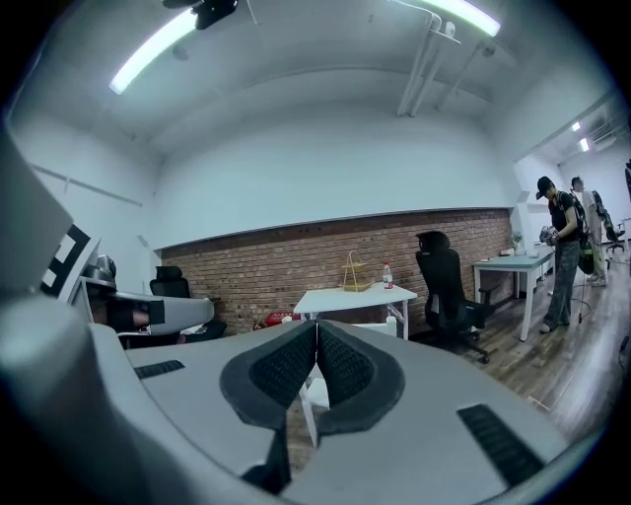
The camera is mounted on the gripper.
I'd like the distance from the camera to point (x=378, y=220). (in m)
Somewhere near 1.467 metres.
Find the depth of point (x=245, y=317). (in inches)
The camera is 60.2 inches from point (x=245, y=317).
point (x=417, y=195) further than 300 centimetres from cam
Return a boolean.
false
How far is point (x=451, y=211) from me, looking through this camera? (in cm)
It's about 139.0 centimetres away.
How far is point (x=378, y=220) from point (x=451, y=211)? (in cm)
Approximately 96.8 centimetres.
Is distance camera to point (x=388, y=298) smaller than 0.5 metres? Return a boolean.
false
